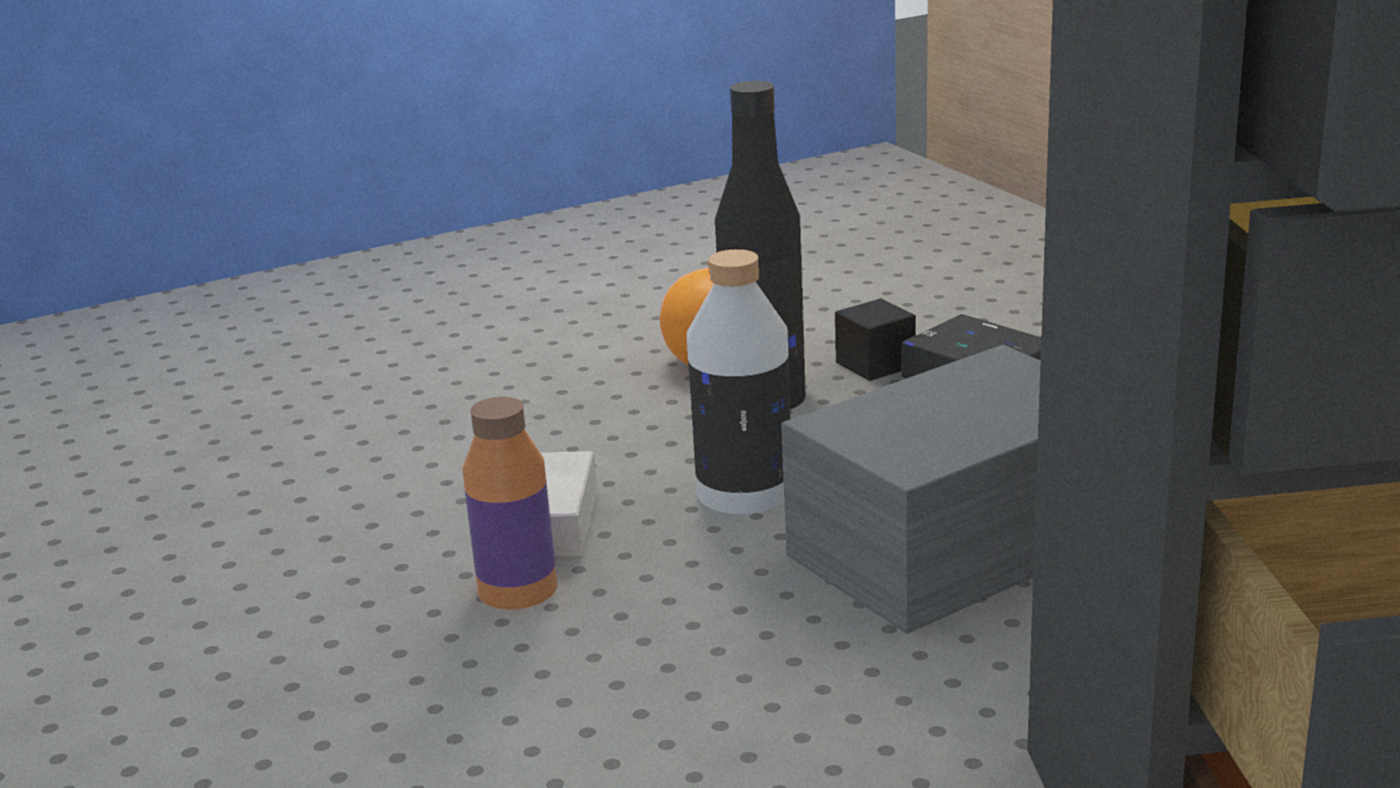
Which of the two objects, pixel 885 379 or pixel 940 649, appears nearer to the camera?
pixel 940 649

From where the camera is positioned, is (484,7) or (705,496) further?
(484,7)

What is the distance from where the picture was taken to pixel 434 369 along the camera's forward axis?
1.306 meters

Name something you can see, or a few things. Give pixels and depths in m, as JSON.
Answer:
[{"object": "bottle", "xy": [508, 508], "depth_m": 0.951}]

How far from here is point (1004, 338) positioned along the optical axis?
1228 millimetres

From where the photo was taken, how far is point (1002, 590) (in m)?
0.967

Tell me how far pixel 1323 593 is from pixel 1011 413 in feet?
0.950

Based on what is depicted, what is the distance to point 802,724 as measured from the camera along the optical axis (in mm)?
862

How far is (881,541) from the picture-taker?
3.041ft

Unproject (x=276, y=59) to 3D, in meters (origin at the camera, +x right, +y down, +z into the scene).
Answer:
(-0.372, -0.294, 1.472)

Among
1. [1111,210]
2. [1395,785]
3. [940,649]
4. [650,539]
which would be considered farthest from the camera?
[650,539]

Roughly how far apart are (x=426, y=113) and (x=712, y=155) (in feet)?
1.011

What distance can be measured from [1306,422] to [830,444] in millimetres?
398

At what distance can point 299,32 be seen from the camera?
4.832 feet

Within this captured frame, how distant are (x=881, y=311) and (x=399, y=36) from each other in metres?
0.552

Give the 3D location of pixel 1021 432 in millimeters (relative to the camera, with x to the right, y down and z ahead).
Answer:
(182, 22, 950)

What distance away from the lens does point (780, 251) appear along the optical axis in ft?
3.780

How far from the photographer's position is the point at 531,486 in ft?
3.127
